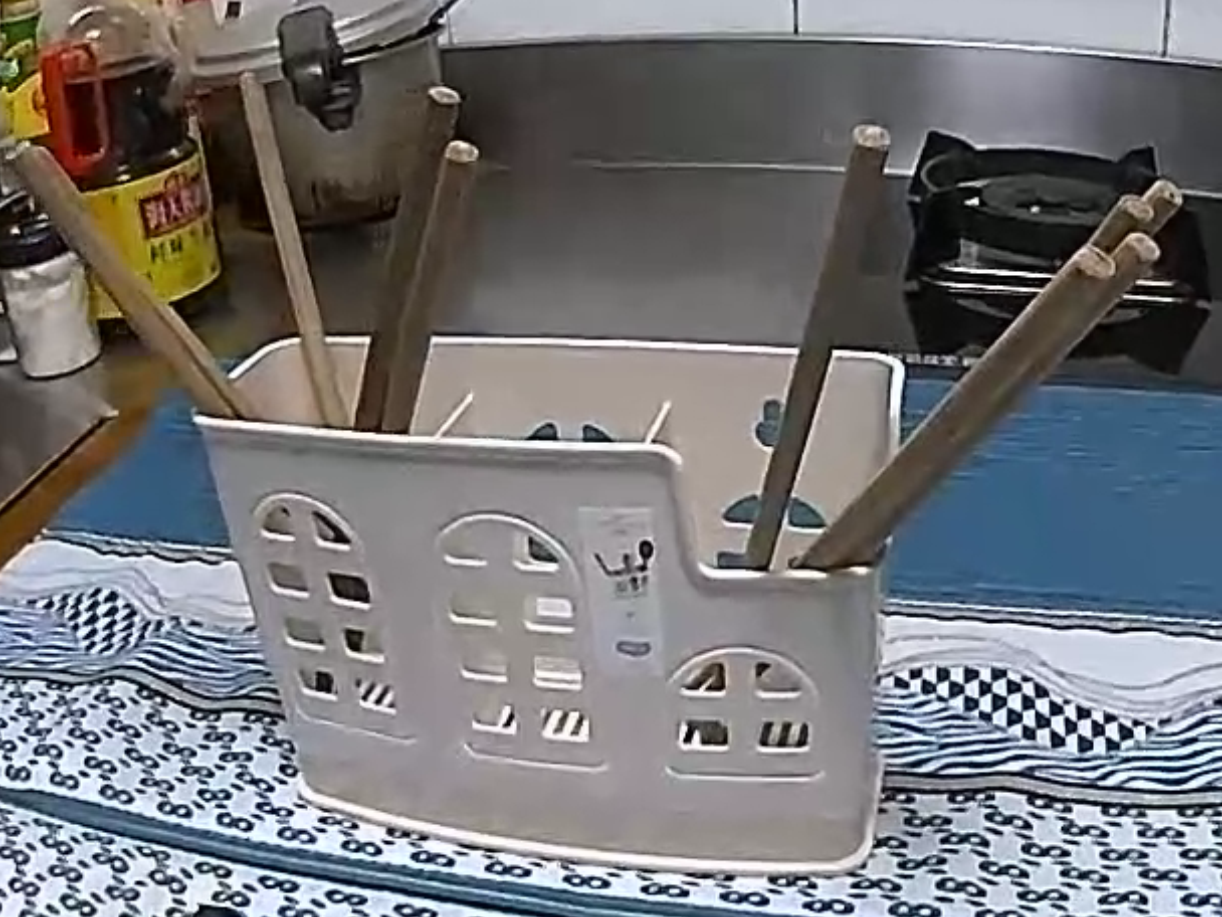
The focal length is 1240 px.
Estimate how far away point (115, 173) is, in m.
0.763
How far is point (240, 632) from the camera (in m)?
0.486
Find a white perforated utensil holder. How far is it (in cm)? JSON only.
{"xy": [523, 634], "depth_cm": 33.3}
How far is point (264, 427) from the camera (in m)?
0.315
